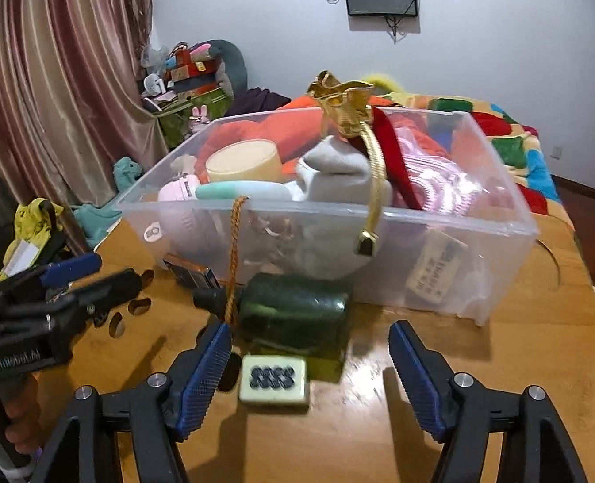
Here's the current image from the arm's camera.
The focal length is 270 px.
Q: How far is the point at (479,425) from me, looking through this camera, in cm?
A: Approximately 4.6 centimeters
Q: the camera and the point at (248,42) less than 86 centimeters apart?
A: Nope
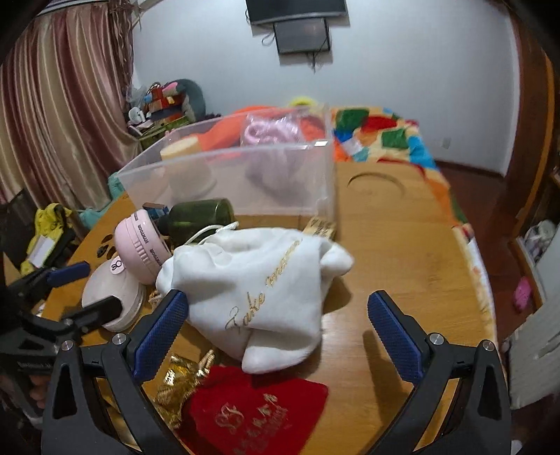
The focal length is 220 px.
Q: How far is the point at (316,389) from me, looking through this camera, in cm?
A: Approximately 9.6 centimeters
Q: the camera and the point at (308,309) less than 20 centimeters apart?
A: Yep
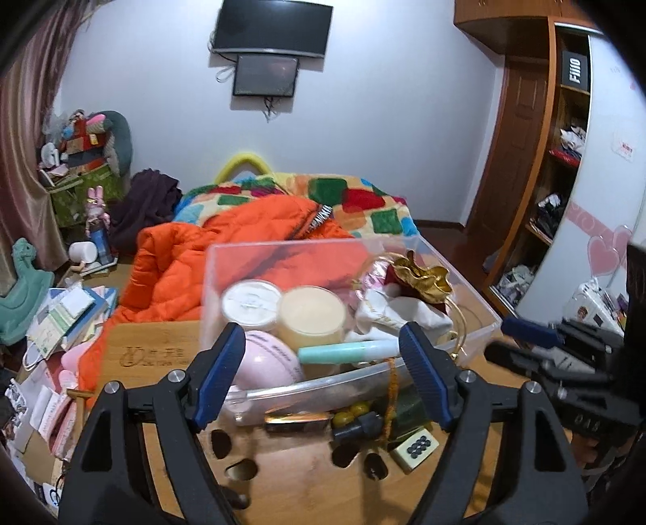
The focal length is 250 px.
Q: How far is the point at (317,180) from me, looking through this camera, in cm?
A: Approximately 98.7 centimeters
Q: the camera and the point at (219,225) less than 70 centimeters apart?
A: Yep
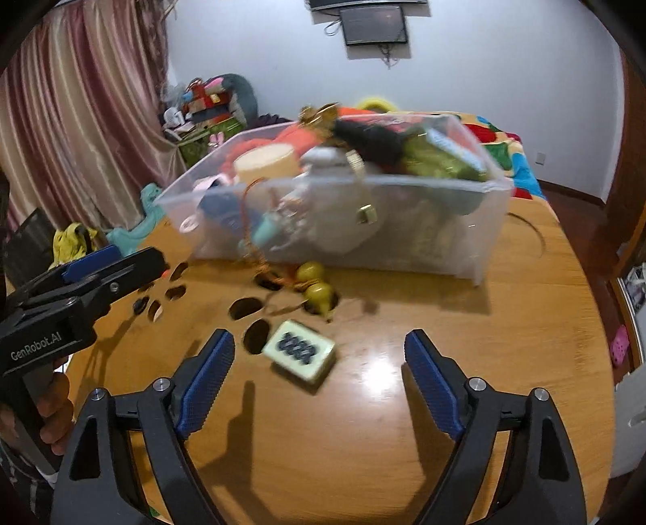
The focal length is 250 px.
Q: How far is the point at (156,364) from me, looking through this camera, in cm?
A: Approximately 15.4 centimeters
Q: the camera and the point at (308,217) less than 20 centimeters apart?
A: Yep
